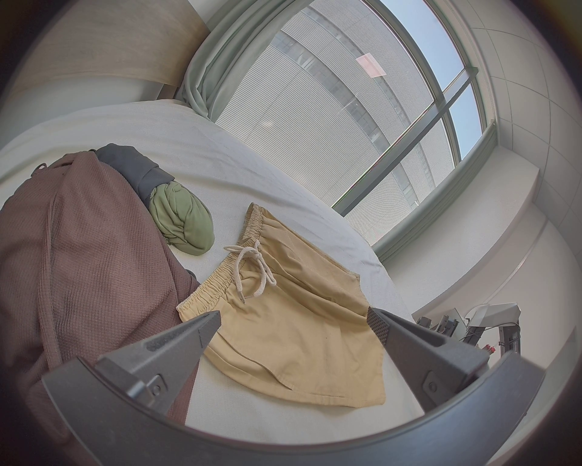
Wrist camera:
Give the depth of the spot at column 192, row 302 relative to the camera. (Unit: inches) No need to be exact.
6 in
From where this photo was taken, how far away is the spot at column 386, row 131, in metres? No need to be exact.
1.13 m
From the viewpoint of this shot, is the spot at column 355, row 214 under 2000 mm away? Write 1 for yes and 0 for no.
1
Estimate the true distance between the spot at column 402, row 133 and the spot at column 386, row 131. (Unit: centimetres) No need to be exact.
20 cm
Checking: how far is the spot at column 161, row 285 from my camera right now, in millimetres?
131 mm
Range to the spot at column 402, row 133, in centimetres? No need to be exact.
114 cm
